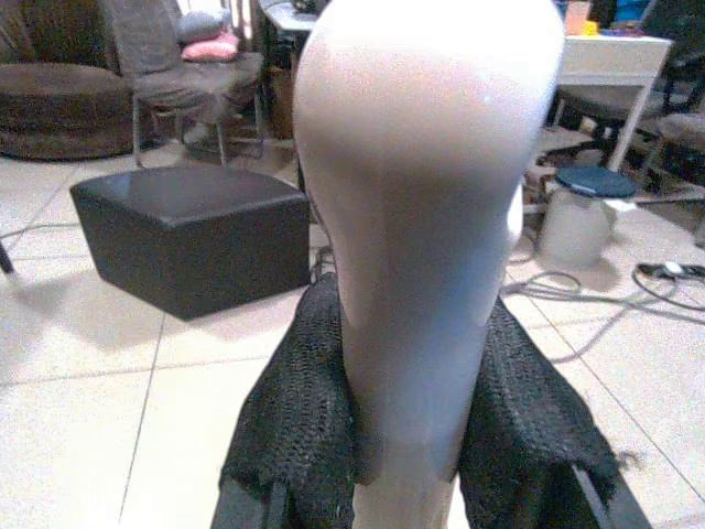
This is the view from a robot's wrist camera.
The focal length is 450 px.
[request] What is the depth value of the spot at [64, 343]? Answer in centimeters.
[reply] 101.4 centimeters
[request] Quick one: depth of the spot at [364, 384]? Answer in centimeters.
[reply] 6.0 centimeters
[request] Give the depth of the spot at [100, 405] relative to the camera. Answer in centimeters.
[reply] 89.4 centimeters
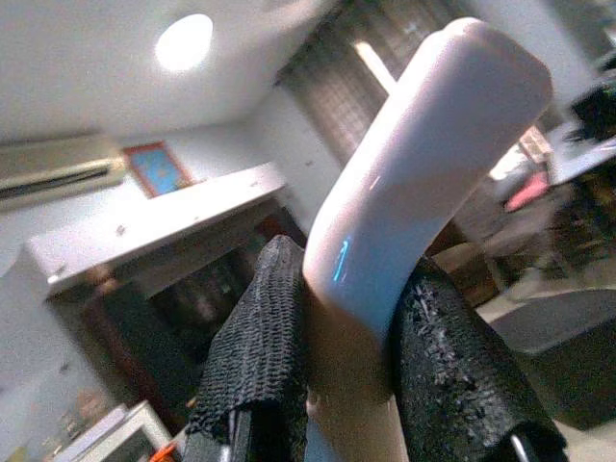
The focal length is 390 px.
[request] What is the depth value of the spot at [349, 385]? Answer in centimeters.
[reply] 7.7 centimeters
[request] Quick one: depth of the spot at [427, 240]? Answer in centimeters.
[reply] 7.3 centimeters
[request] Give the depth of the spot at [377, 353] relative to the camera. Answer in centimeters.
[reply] 7.4 centimeters
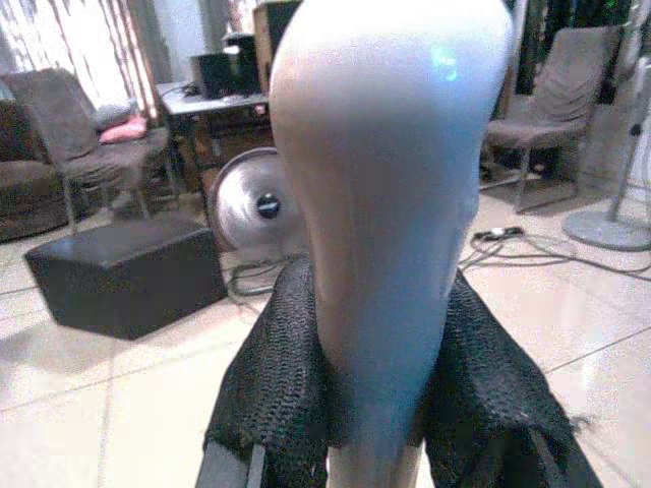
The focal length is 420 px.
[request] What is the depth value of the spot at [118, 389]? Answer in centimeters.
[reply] 110.3 centimeters
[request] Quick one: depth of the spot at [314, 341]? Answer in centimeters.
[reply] 6.3 centimeters
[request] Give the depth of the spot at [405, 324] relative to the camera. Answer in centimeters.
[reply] 5.7 centimeters
